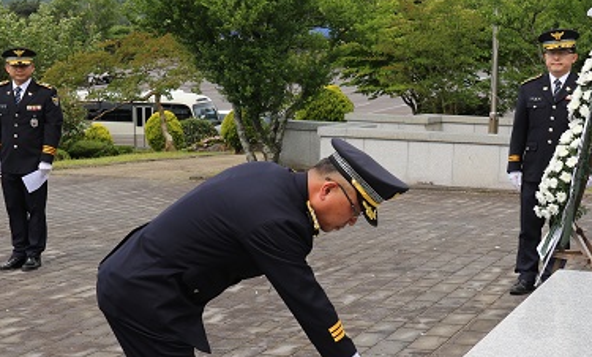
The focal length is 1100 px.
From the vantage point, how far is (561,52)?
8.65 meters

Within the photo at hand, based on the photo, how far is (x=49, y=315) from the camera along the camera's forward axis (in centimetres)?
791

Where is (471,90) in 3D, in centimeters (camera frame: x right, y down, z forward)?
(394, -197, 2487)

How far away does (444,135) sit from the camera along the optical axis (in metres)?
16.2

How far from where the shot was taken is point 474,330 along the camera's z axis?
23.9ft

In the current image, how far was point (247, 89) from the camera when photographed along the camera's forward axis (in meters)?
17.2

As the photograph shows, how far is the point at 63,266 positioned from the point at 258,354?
3.64 meters

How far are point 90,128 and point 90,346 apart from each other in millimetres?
23152

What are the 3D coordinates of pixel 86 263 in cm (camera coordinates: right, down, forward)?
(-191, 77, 1003)

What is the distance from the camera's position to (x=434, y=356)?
6643 mm

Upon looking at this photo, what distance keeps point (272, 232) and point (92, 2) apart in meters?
72.7

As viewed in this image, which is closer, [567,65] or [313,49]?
[567,65]

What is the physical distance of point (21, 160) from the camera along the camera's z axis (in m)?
9.75

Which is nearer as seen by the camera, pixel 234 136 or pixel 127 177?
pixel 127 177

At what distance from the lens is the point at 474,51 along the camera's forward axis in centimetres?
2372

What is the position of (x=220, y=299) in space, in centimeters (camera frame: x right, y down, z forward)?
(-58, 93, 845)

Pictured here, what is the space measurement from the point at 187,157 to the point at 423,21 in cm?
589

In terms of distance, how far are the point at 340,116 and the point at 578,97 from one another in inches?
572

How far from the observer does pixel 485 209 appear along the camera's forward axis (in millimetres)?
13998

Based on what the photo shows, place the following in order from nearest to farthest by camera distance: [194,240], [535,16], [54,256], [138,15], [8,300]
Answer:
[194,240] < [8,300] < [54,256] < [138,15] < [535,16]

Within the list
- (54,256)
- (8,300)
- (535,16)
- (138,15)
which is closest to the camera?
(8,300)

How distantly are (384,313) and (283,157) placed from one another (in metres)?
11.9
